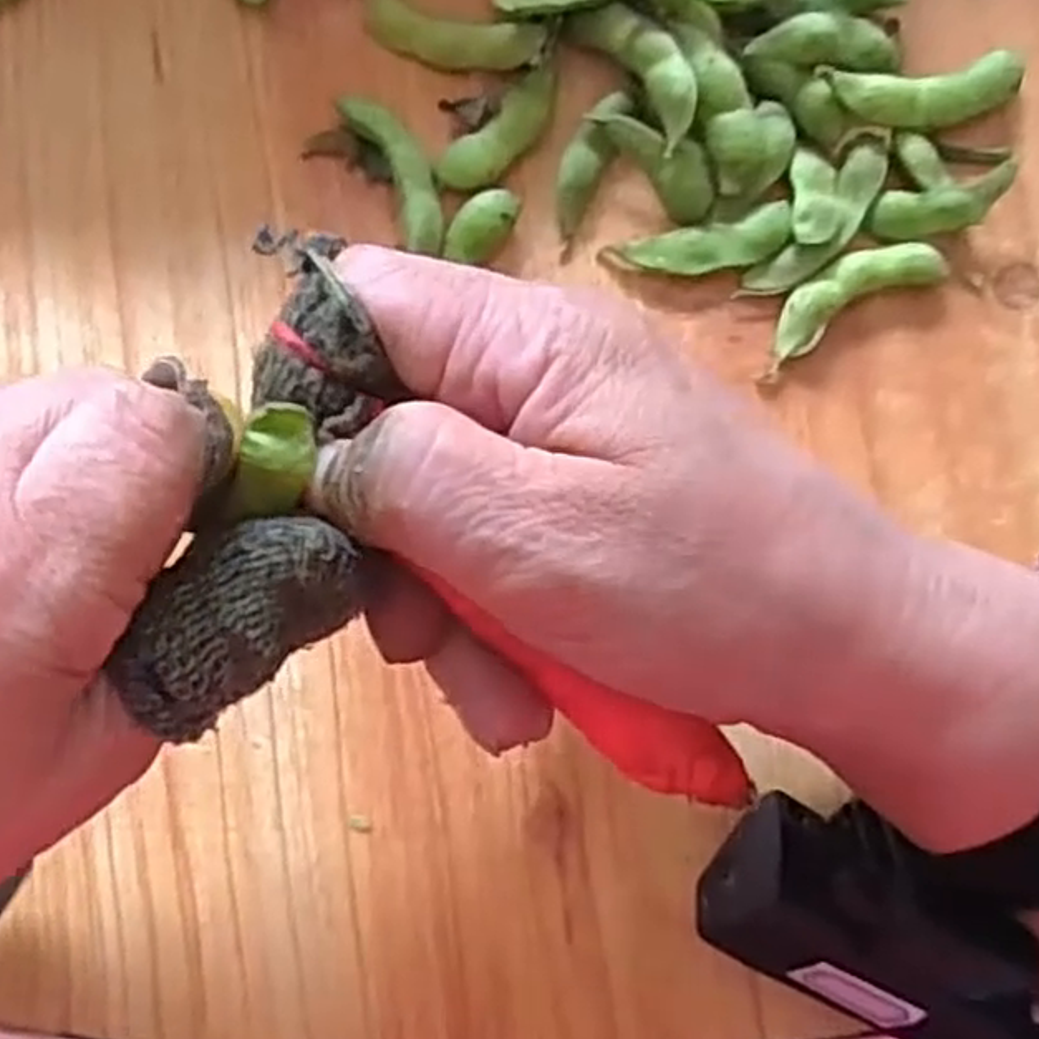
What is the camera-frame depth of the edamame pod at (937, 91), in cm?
28.9
